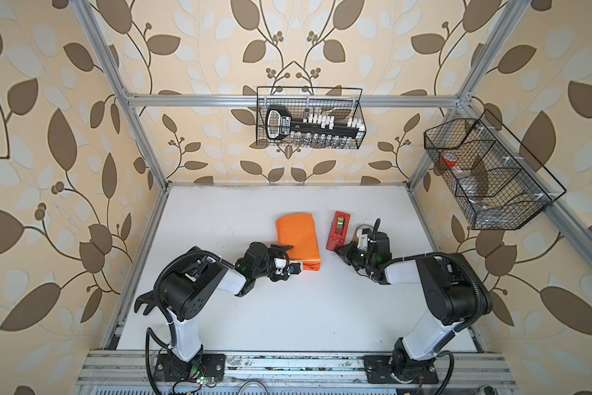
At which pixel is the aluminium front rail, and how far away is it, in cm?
(97, 369), 76.8 cm
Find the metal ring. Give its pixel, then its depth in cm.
(246, 383), 69.0 cm
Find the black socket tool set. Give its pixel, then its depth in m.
(280, 124), 0.854 m
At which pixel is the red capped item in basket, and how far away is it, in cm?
(446, 161), 81.6 cm
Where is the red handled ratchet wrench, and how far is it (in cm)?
(489, 391), 70.8 cm
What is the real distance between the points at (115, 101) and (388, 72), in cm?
94.2
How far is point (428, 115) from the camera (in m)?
0.991
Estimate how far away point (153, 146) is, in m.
1.107
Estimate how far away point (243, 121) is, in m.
1.015
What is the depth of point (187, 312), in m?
0.482
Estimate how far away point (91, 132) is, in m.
0.789
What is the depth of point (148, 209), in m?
1.175
